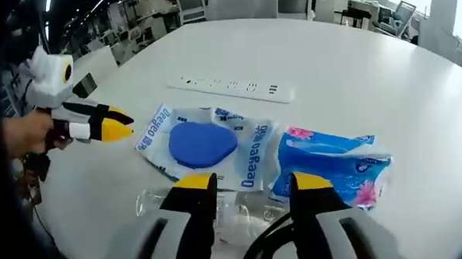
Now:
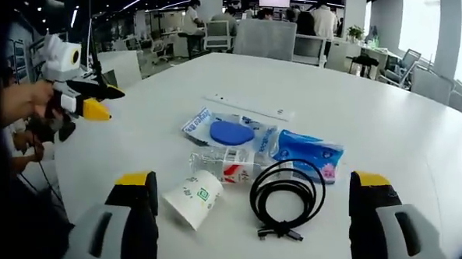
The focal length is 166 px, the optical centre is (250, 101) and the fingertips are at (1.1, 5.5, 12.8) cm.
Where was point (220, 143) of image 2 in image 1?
[184, 167]
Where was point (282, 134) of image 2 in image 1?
[284, 145]
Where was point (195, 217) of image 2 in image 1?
out of view
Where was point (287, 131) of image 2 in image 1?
[291, 136]
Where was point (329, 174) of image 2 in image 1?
[367, 198]
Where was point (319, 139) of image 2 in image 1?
[348, 143]
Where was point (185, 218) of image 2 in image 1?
out of view
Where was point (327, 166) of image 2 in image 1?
[364, 185]
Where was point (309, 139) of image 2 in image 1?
[333, 147]
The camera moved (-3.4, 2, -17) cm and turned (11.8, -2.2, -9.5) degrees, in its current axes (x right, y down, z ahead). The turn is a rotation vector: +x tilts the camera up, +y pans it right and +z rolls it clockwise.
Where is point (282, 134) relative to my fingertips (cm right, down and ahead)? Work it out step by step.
Same point in image 1: (284, 145)
Lens distortion: small
Corrected for the turn = (284, 145) rotated by (-11.8, 2.2, 9.5) degrees = (282, 191)
Disparity in y = 191 - 134 = 57 px
Pixels from centre = 191 - 101 = 90 px
Depth = (focal length * move down - pixels from centre * move ahead) / disparity = (166 * 2 - 90 * (-17)) / 57 = (332 - (-1530)) / 57 = 1862 / 57 = 32.7 cm
Right of the camera ≈ 6.5 cm
Down from the camera ≈ 6.8 cm
From the fingertips = (right, down, depth) - fingertips = (6.5, 6.8, 32.7) - (1.1, 5.5, 12.8) = (5.4, 1.3, 19.9) cm
Is that point where the fingertips would close? no
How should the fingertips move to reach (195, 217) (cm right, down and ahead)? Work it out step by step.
Same point in image 1: out of view, so can't triangulate
Depth ≈ 16.9 cm
Right of the camera ≈ -7.3 cm
Down from the camera ≈ 15.4 cm
From the fingertips = (right, down, depth) - fingertips = (-7.3, 15.4, 16.9) - (1.1, 5.5, 12.8) = (-8.4, 9.9, 4.1) cm
Is that point where the fingertips would close? no
